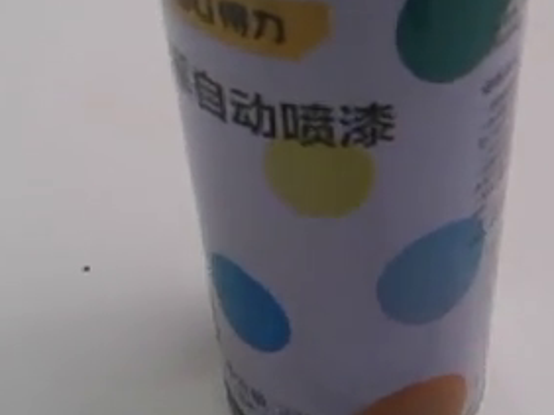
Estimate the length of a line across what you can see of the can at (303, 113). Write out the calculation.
Real span ≈ 5.4 cm
Edge pixels: (179, 113), (513, 113)
Span in pixels = 513 - 179 = 334 px
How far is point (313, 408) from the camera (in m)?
0.19
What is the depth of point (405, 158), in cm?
14.4
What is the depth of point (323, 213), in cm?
15.1
